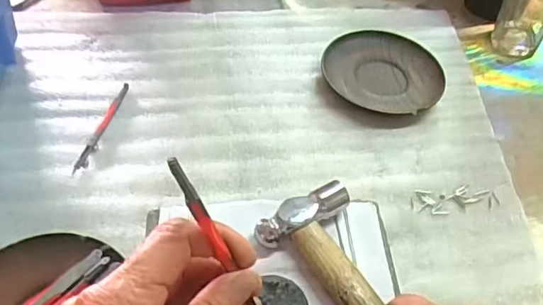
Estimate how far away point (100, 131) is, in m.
0.443
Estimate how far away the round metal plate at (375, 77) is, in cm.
51.7
